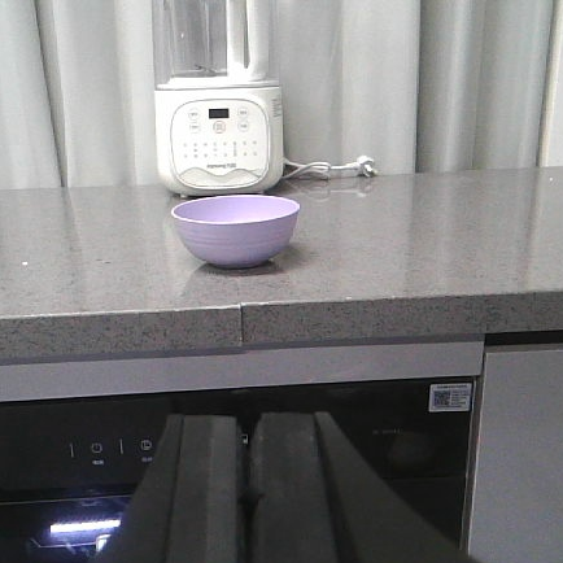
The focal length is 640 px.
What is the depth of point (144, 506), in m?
0.089
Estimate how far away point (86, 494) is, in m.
0.636
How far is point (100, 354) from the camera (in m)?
0.579
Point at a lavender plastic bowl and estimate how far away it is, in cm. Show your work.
Location: (231, 230)
Edge pixels: (178, 231), (292, 231)
Apparent span = 292 − 178 = 114 px
True span ≈ 11.4 cm
Distance from the camera = focal length × true span ÷ apparent span = 640 × 11.4 ÷ 114 = 64.0 cm
